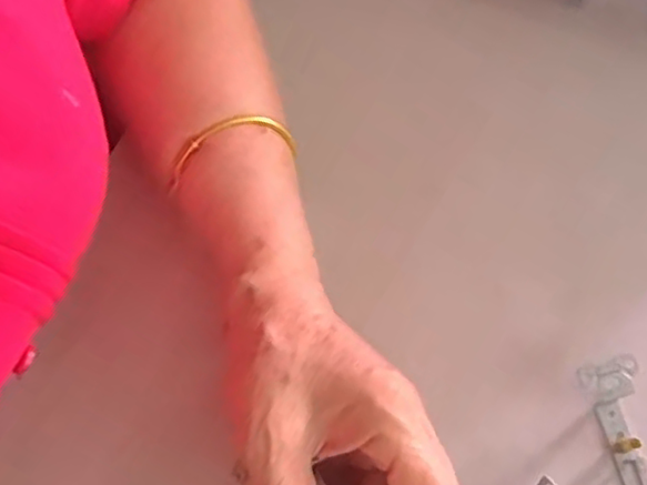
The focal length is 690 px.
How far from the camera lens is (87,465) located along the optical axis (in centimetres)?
37.0

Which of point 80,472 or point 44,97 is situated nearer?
point 44,97

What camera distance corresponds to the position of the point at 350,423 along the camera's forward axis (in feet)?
0.955

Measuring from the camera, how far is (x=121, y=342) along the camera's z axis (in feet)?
1.272

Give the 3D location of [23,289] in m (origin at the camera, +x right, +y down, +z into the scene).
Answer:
(-0.111, 0.017, 0.280)

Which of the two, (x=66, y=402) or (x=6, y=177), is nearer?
(x=6, y=177)

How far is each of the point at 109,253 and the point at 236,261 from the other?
93 millimetres

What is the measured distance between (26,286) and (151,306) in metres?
0.112

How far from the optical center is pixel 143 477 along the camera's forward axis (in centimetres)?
36.7

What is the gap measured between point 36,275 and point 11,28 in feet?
0.300

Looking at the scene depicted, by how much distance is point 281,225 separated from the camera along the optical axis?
0.341m

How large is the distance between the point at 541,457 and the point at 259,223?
18.7 centimetres

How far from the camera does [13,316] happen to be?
0.281 m

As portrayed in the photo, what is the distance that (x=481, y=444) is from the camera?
36.1cm

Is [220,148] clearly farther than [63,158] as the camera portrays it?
Yes

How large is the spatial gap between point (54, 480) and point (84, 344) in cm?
6.7

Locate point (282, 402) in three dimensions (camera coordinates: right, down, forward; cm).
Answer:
(-1.6, 6.5, 29.2)

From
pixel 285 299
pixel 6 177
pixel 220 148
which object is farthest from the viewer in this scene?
pixel 220 148

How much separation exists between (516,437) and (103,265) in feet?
0.786

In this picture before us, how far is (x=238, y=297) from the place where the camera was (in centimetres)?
33.1

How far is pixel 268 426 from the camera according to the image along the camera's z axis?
0.948ft

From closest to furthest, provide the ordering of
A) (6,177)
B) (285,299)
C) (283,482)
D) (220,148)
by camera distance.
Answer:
1. (6,177)
2. (283,482)
3. (285,299)
4. (220,148)

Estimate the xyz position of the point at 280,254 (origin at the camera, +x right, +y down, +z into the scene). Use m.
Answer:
(-0.019, 0.006, 0.332)
